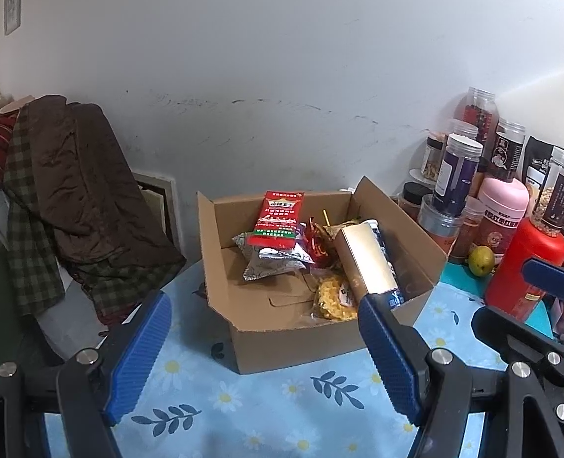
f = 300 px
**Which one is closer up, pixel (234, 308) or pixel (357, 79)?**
pixel (234, 308)

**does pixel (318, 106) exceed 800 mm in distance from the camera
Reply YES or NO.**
NO

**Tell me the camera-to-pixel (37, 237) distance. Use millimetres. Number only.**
530

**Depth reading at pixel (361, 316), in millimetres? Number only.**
112

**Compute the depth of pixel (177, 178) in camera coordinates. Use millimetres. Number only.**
912

